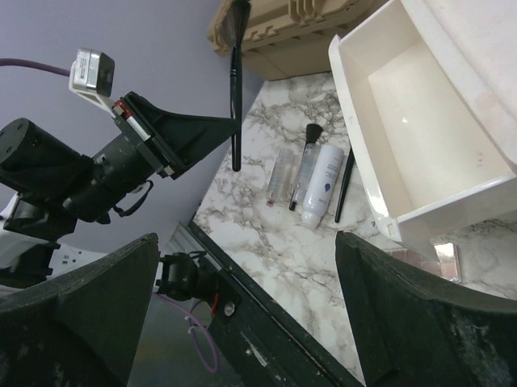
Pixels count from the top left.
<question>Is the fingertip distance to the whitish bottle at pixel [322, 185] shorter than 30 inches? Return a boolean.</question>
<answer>true</answer>
